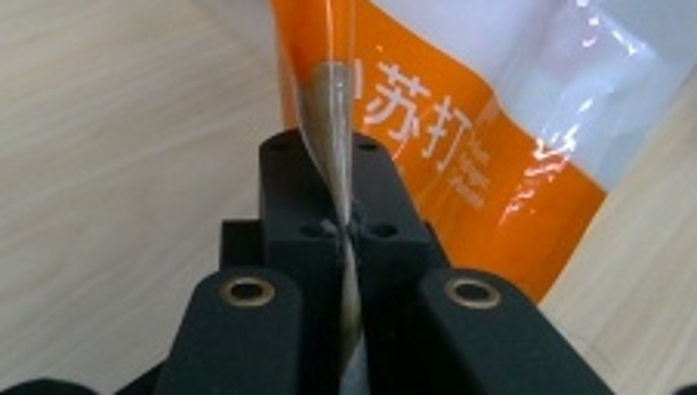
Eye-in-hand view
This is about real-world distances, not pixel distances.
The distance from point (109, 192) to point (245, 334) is 184 mm.
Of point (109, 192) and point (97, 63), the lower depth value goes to point (109, 192).
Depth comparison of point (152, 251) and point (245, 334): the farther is point (152, 251).
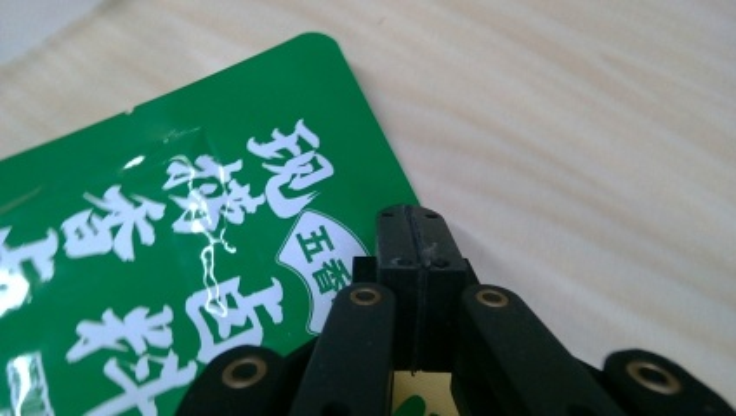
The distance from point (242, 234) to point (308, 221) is 17 mm.
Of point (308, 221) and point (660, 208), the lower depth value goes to point (308, 221).
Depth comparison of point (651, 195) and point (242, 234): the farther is point (651, 195).
